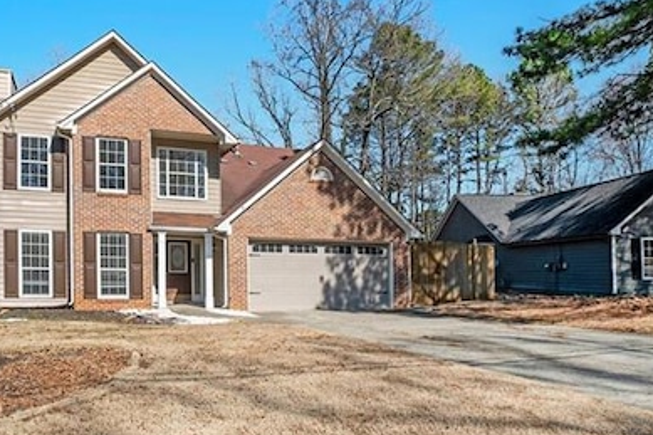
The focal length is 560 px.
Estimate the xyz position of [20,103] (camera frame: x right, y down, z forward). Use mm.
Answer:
(-8608, -3248, 14929)

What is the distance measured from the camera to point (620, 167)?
42.6 metres

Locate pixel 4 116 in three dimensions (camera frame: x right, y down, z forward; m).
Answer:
(-8.96, -2.83, 14.65)

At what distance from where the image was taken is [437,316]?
15.7 m

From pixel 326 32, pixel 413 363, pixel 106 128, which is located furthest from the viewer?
pixel 326 32

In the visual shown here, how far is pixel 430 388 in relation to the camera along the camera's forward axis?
6242 mm

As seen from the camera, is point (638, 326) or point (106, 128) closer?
point (638, 326)

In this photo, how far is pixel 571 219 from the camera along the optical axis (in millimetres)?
25626

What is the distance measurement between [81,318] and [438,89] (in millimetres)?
22445

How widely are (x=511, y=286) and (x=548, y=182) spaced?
54.0ft

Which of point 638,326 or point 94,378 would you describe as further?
point 638,326

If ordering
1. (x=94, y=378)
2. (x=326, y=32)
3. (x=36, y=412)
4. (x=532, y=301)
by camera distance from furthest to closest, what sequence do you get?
(x=326, y=32), (x=532, y=301), (x=94, y=378), (x=36, y=412)

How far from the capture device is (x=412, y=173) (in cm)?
3147

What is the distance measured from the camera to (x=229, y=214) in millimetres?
16021

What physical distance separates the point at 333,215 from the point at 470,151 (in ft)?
74.3

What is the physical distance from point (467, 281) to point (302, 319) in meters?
9.42

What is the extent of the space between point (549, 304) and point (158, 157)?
13.2 metres

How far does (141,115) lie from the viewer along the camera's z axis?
15914 millimetres

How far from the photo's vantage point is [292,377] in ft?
21.8

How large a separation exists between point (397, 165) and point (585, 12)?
16.1 m

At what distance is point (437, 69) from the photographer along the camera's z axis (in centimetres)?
2925

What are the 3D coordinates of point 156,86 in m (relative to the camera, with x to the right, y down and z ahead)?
(-5.04, -3.88, 16.26)

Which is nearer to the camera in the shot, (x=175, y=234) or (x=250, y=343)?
(x=250, y=343)
